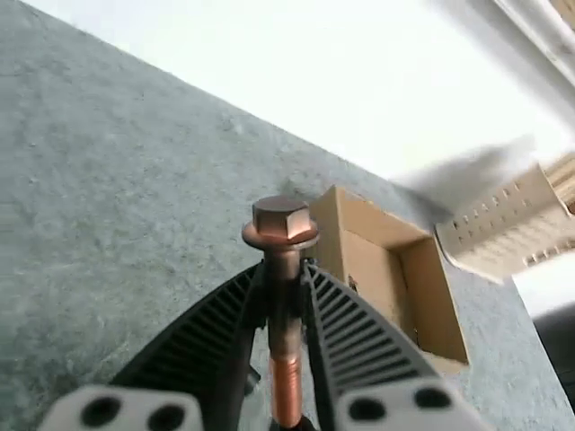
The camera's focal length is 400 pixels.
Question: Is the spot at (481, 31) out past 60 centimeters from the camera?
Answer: nope

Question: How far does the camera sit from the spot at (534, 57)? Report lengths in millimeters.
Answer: 455 millimeters

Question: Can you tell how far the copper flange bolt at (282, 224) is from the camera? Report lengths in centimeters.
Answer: 11.6 centimeters

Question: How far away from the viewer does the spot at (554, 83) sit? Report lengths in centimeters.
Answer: 48.8 centimeters

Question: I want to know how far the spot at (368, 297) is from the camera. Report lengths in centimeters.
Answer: 42.7 centimeters

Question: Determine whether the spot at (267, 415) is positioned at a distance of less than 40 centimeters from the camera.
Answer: yep

